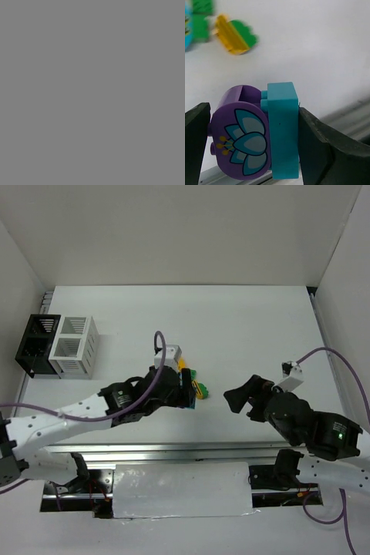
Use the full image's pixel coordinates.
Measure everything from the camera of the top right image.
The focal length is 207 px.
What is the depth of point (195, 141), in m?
0.117
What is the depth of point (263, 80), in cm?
33.7
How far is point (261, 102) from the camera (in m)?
0.132
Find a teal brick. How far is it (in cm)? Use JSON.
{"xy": [282, 127], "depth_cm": 13.3}
